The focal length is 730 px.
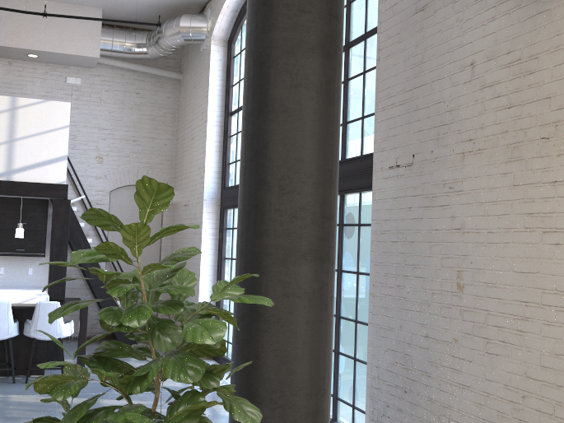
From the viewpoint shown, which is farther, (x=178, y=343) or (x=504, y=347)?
(x=504, y=347)

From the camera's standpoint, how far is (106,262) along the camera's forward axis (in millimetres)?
12552

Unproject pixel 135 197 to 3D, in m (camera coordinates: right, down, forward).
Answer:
(-0.31, -0.03, 1.52)

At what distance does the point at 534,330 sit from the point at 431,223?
1162 millimetres

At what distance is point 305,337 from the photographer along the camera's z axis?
362 cm

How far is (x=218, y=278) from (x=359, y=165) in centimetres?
479

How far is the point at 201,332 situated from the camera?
144 cm

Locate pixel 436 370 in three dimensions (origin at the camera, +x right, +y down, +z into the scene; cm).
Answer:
(96, 99, 458)

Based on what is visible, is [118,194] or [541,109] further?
[118,194]

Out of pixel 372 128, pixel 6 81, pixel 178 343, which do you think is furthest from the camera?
pixel 6 81

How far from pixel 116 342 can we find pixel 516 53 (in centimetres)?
311

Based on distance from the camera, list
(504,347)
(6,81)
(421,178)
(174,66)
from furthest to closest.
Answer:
1. (174,66)
2. (6,81)
3. (421,178)
4. (504,347)

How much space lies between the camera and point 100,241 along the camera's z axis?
12.5m

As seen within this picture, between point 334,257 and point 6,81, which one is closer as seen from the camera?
point 334,257

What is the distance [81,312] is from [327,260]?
5.77 metres

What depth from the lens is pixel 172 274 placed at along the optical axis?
5.22 feet

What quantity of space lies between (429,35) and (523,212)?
1.58 metres

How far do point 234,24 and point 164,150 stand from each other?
311 centimetres

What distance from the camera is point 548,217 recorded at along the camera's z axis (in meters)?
3.67

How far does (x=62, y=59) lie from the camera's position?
39.2ft

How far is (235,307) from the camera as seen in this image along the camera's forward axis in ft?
12.4

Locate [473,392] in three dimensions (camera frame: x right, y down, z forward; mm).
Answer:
(1096, 1032, 4199)

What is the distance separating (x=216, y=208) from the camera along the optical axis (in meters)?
10.8
